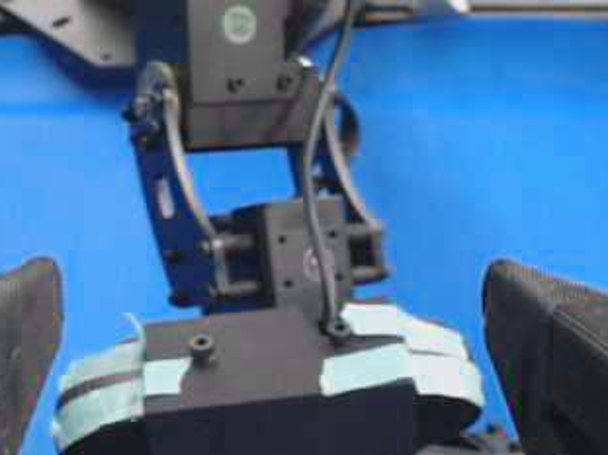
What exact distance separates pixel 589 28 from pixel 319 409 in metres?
0.447

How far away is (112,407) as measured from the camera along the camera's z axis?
254 millimetres

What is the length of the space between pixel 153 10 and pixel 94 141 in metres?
0.263

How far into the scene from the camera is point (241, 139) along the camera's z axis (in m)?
0.338

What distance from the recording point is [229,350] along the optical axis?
26.3cm

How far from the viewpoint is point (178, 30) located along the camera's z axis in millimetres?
330

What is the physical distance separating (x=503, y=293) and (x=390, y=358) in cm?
10.2

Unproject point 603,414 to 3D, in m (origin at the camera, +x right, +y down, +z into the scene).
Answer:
(0.028, 0.018, 0.119)

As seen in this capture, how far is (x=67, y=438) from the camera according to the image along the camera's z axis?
0.851 feet

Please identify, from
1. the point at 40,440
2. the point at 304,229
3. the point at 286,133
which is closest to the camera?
the point at 304,229

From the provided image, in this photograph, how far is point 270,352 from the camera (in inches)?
10.29

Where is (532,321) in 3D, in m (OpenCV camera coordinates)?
(0.026, 0.011, 0.141)

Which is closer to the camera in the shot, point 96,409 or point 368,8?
point 96,409

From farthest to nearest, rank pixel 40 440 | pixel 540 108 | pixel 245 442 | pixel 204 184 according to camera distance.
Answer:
pixel 540 108, pixel 204 184, pixel 40 440, pixel 245 442

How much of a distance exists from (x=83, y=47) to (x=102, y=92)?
24 millimetres

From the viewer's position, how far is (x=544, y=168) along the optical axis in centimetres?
60.0

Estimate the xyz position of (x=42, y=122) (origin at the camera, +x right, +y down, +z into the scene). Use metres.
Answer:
(-0.128, -0.052, 0.602)

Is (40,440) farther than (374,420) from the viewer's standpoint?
Yes

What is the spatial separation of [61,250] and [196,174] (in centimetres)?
7.7

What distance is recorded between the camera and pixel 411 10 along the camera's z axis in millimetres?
659

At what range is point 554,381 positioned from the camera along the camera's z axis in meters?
0.135

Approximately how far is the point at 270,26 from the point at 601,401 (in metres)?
0.228
